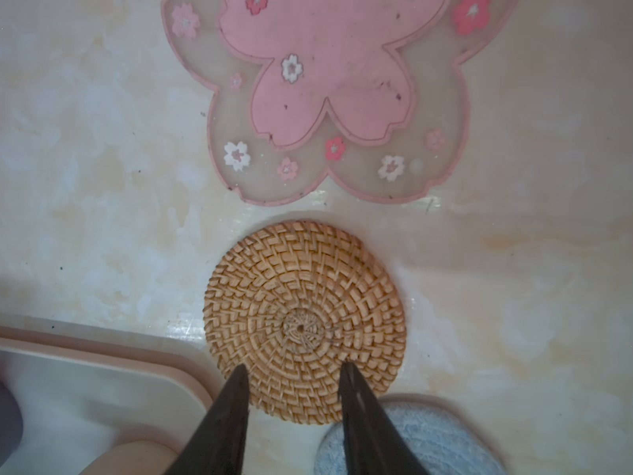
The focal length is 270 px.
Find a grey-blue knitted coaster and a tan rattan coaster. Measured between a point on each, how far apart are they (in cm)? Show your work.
Grey-blue knitted coaster: pixel (449, 451), depth ≈ 13.8 cm
Tan rattan coaster: pixel (304, 309), depth ≈ 14.0 cm
Gap in the image plane ≈ 10.2 cm
Depth gap = 14.0 − 13.8 = 0.2 cm
Distance = √(gap in the image plane² + depth gap²) = √(10.2² + 0.2²) = 10.2 cm
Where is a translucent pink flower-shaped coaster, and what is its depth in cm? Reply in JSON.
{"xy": [333, 80], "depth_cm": 12.2}
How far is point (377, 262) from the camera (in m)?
0.130
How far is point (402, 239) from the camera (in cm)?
13.0
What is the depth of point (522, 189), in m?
0.117
